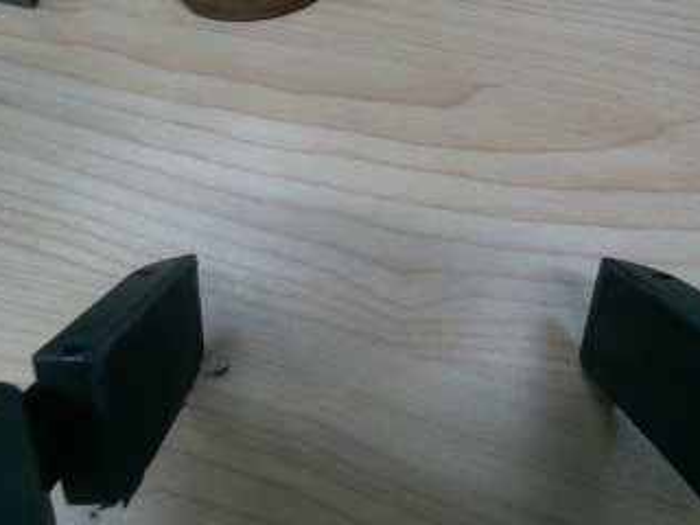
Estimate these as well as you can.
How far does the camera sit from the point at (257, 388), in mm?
Roughly 100 millimeters.

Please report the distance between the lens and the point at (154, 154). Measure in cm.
Roughly 12.8 centimeters.

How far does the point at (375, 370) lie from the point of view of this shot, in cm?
Roughly 10.2 centimeters.

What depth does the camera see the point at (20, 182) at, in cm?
Roughly 12.5 centimeters.

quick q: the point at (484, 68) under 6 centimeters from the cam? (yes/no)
No.

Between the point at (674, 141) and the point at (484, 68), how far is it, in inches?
Roughly 2.2 inches.

